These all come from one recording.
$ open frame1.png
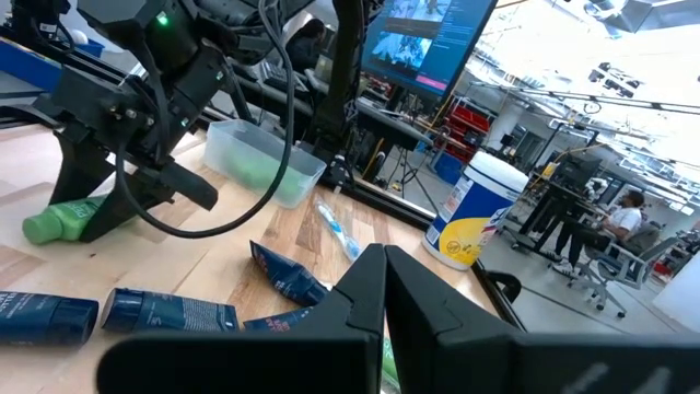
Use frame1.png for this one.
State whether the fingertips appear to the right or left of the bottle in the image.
Right.
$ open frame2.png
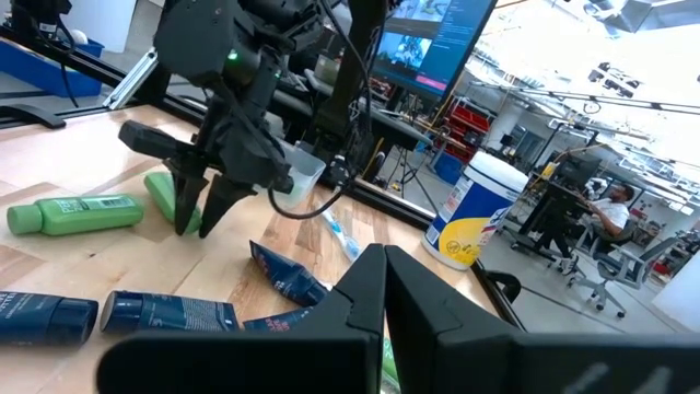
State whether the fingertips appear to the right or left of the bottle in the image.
Right.
